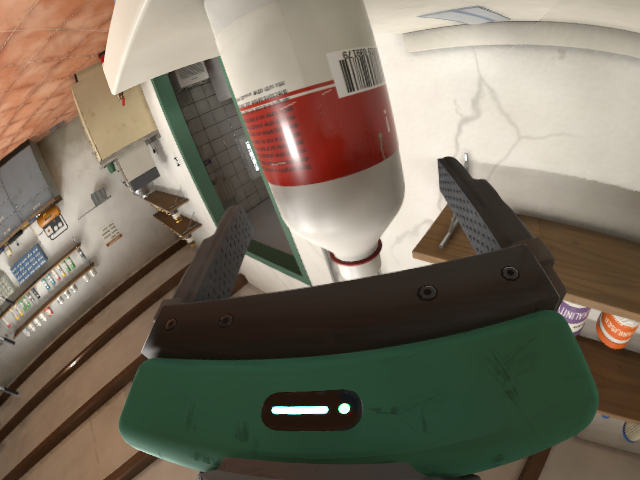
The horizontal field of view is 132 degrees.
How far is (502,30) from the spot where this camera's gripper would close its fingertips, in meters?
0.560

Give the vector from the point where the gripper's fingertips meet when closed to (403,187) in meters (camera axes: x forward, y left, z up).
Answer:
(0.002, -0.037, 0.005)

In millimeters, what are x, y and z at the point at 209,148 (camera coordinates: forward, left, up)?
(2586, 1128, 934)

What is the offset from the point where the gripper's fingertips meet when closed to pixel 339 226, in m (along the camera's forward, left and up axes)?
(-0.010, 0.001, -0.018)

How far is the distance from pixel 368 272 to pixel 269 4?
167mm

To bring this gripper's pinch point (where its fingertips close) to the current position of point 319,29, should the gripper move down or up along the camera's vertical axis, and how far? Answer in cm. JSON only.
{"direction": "up", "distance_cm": 6.0}

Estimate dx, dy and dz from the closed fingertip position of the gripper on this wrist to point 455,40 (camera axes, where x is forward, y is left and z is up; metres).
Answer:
(0.285, -0.277, 0.399)

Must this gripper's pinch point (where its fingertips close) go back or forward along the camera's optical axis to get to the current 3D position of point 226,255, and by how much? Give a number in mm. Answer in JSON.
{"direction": "back", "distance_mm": 21}

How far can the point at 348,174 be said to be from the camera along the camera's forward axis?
0.410 ft

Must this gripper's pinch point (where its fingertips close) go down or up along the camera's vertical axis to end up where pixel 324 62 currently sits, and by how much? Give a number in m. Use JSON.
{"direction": "up", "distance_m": 0.048}

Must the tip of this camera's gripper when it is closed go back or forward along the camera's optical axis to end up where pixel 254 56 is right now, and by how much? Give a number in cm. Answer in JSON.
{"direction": "back", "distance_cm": 5.3}

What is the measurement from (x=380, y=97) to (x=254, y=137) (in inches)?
2.55

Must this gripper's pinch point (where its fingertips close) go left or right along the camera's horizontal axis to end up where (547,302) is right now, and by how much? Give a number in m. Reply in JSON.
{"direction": "right", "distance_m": 0.037}

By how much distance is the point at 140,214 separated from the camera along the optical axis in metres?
3.615

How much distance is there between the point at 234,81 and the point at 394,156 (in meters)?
0.089

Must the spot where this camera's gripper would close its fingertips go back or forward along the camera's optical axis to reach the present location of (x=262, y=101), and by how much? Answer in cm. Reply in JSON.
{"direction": "back", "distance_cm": 4.0}

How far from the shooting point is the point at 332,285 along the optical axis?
0.223ft

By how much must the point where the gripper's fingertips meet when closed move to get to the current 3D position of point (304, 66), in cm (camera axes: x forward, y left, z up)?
(-5.3, 1.7, 4.6)

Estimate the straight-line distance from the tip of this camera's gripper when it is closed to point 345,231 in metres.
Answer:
0.022

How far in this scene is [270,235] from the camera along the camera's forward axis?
248.1 centimetres
